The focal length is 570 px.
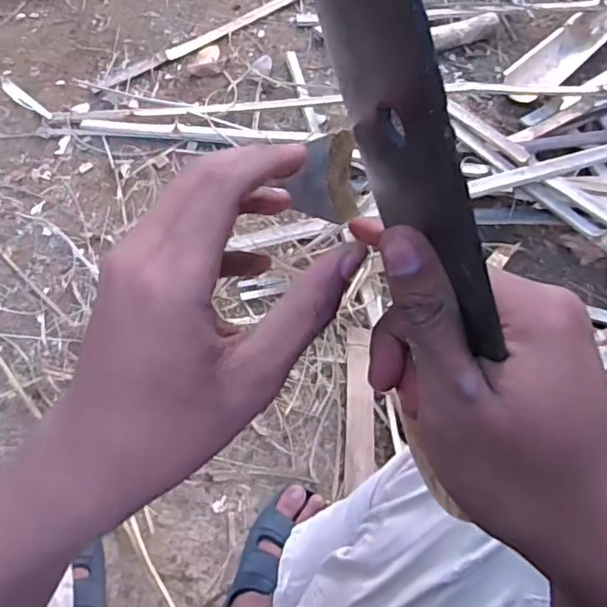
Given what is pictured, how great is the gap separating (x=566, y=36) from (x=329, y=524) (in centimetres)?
133.8

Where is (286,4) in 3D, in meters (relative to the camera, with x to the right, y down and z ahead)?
(-0.044, -0.757, 1.316)

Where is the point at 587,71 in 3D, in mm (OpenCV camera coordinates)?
(675, -567, 1359)

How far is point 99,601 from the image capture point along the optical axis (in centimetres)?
74.0

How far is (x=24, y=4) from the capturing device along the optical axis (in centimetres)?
125.3

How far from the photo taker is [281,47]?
126.3 centimetres

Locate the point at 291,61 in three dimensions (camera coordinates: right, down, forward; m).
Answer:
(-0.029, -0.562, 1.233)

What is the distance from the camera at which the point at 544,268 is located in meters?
1.092

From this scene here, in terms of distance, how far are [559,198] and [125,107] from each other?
2.793ft

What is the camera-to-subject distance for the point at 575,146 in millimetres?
1180

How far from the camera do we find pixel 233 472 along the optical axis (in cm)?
86.1

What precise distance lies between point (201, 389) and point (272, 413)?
70.0cm

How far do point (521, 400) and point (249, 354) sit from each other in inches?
3.59

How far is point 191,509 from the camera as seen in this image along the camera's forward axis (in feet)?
2.723

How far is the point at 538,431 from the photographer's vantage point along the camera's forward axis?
0.201 meters

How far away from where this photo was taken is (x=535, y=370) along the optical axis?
20.1cm

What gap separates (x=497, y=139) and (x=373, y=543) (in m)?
0.864

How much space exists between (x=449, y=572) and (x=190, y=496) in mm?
475
